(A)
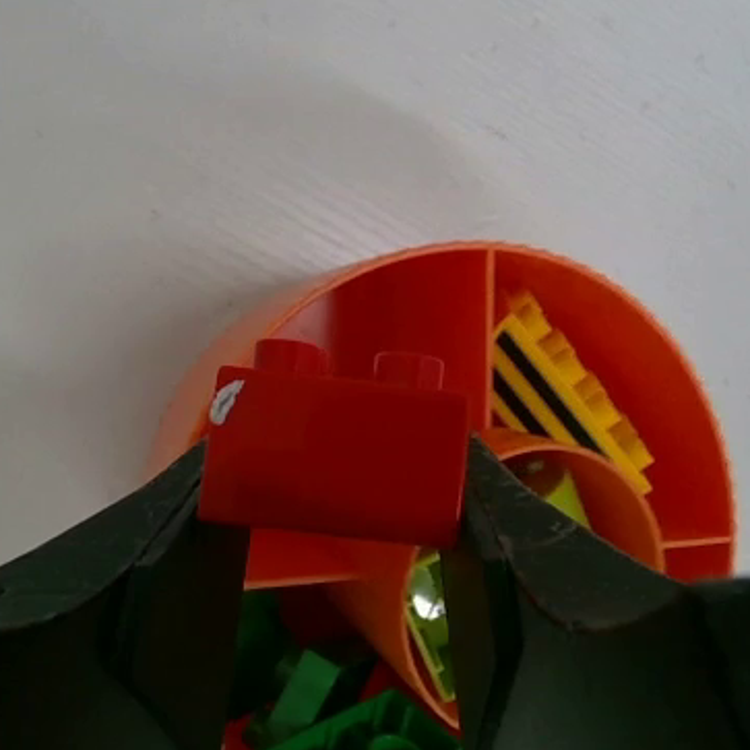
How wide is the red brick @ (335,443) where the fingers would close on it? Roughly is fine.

19 mm

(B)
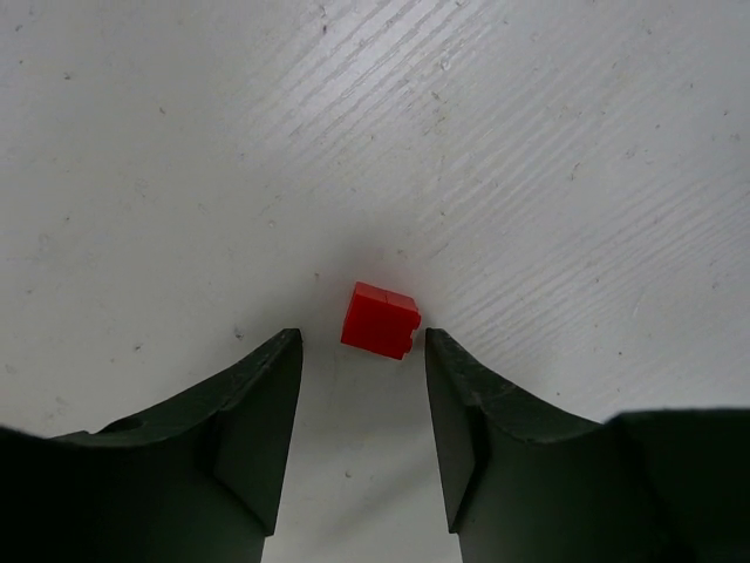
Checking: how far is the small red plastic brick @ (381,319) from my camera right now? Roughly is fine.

135 mm

